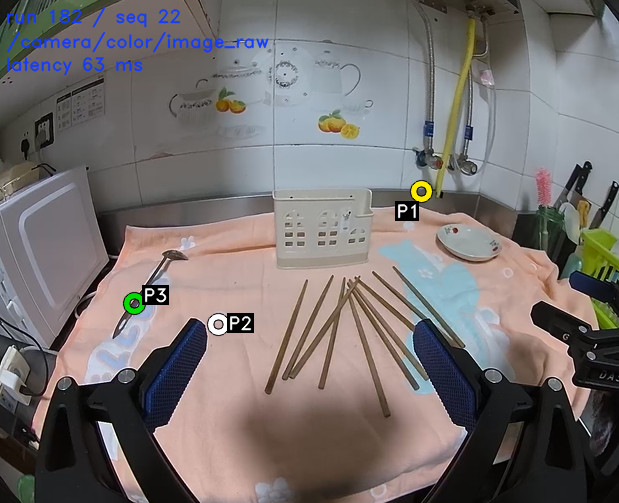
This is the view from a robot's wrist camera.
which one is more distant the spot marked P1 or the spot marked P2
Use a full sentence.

Comparing the spot marked P2 and the spot marked P1, the more distant object is the spot marked P1.

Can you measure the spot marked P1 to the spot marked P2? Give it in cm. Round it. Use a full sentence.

The Euclidean distance from the spot marked P1 to the spot marked P2 measures 58 cm.

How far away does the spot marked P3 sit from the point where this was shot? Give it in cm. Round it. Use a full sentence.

The camera is separated from the spot marked P3 by 36 cm.

